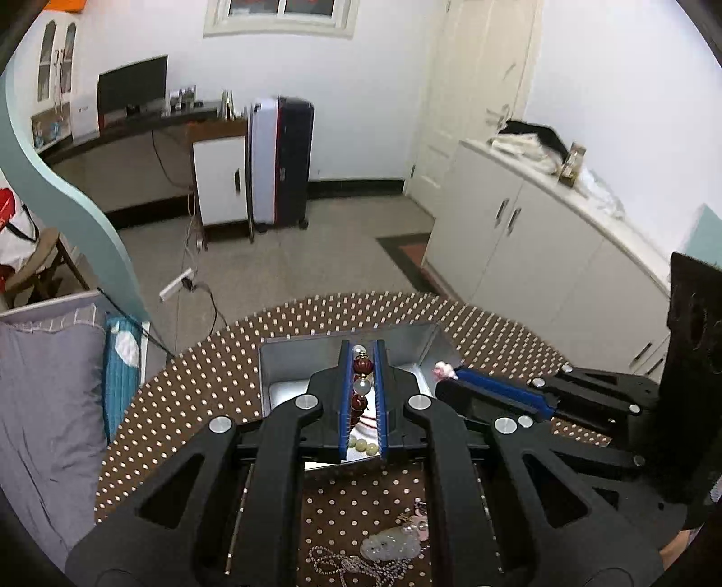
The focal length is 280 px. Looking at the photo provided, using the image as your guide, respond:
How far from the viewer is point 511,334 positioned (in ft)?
0.998

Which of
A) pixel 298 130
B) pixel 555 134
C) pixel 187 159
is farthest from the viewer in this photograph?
pixel 187 159

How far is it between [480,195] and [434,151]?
1.066 m

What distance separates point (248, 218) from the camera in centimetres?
141.8

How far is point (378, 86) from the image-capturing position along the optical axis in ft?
5.630

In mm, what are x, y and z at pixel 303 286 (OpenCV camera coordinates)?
(-283, 32, 1314)

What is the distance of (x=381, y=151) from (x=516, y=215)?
4.892 feet

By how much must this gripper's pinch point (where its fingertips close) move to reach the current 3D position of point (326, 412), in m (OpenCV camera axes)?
(-0.011, 0.005, -0.054)

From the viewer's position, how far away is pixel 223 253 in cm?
140.3

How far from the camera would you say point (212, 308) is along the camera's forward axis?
3.632ft

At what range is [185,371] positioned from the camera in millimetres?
209

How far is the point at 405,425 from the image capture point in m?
0.070

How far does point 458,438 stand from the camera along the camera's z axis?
0.198 feet

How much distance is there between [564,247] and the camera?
749mm

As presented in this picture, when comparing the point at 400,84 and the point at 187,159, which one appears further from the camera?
the point at 400,84

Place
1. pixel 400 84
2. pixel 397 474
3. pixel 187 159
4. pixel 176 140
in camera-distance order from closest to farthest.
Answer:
pixel 397 474 → pixel 176 140 → pixel 187 159 → pixel 400 84

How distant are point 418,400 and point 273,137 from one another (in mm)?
1457

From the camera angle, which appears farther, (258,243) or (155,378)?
(258,243)

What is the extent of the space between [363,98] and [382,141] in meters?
0.409

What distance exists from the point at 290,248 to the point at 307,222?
0.822ft

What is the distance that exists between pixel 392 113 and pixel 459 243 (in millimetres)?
1322

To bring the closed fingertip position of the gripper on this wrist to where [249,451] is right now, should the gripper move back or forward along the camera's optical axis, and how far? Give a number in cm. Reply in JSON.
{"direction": "back", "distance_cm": 7.1}

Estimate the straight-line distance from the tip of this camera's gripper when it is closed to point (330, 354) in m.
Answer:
0.083

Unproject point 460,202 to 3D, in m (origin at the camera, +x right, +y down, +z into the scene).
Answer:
(0.443, -0.350, 1.190)

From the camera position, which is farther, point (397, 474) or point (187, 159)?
point (187, 159)

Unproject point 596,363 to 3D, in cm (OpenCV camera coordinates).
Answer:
(77.5, 27.8, 65.0)

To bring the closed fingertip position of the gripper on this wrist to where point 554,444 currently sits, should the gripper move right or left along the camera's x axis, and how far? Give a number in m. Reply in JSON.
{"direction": "right", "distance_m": 0.051}
